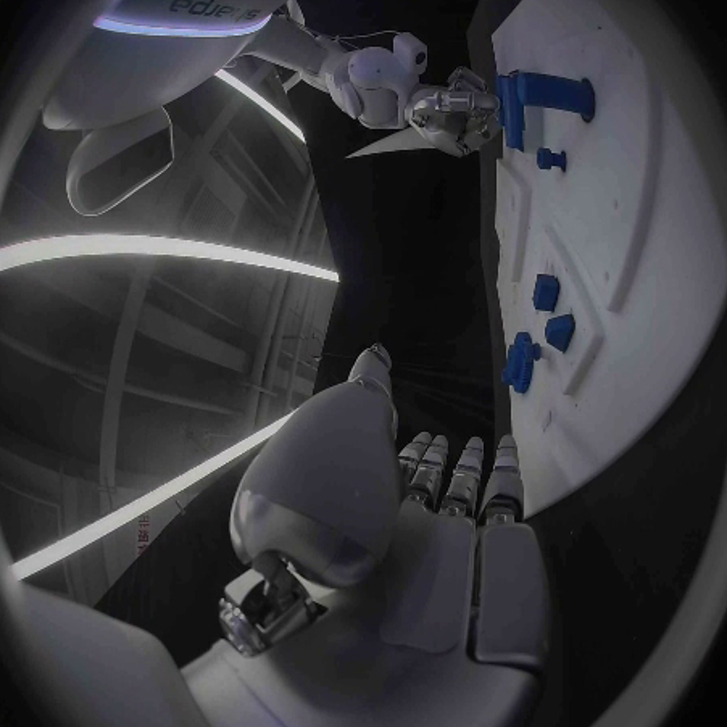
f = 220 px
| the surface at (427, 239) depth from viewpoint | 129.9 centimeters |
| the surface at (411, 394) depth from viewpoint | 116.4 centimeters |
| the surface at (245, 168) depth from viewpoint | 205.7 centimeters |
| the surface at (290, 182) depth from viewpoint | 274.4 centimeters |
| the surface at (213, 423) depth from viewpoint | 205.1 centimeters |
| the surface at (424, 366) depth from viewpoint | 120.4 centimeters |
